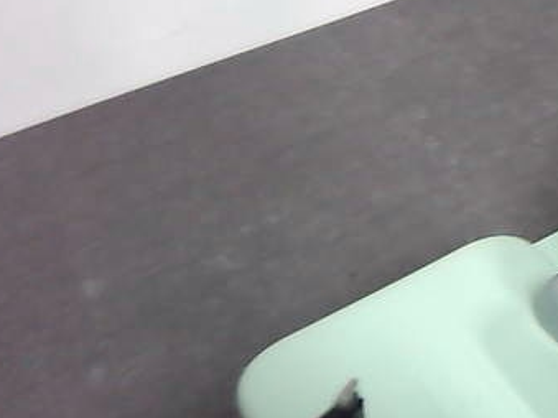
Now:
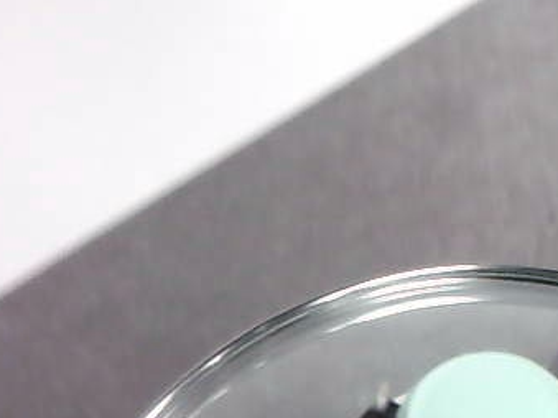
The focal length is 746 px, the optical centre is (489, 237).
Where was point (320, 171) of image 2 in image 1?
out of view
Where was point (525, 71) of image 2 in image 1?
out of view
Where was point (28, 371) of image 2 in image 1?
[418, 51]
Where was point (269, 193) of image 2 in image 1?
out of view
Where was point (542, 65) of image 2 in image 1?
out of view
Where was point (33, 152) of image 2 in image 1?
out of view
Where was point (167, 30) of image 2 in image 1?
out of view
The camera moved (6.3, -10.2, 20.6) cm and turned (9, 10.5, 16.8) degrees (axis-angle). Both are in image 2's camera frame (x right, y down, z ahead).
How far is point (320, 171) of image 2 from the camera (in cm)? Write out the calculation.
In image 1: out of view, so can't triangulate
Depth by eye ≈ 60.5 cm
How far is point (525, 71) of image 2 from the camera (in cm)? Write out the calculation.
In image 1: out of view, so can't triangulate
Depth by eye ≈ 71.5 cm
